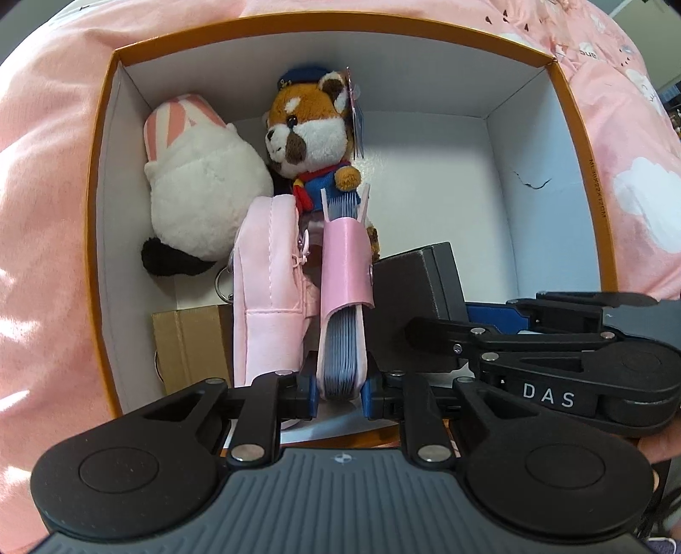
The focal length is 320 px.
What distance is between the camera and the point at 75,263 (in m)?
0.123

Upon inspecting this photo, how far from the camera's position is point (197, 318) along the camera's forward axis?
164 millimetres

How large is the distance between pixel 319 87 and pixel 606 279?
0.227m

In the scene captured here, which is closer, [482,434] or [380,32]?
[482,434]

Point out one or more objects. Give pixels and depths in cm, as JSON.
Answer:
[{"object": "orange-rimmed box", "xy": [566, 111], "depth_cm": 16.3}, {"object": "plush fox", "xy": [313, 124], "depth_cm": 16.7}]

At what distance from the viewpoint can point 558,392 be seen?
88 millimetres

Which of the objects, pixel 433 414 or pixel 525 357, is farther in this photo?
pixel 525 357

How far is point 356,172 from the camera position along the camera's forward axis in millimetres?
177

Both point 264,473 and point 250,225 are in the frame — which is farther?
point 250,225

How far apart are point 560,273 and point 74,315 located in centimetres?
32.3

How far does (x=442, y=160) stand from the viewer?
0.256 m

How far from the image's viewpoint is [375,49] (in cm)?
16.2

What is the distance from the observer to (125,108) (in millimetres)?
132

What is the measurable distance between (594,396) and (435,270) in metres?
0.115

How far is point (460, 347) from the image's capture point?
14.5cm

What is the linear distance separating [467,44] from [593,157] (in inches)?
4.56

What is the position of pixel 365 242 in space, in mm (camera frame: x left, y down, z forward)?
(-12, -21, 160)

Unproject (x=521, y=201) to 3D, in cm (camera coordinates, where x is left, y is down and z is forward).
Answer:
(-15.9, -7.4, 24.1)
